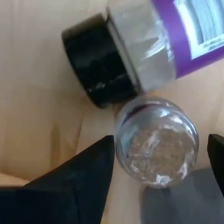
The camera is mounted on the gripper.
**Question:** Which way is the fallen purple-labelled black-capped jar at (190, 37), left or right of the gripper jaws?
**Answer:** right

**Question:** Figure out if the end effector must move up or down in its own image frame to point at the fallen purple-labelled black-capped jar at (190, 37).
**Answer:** up

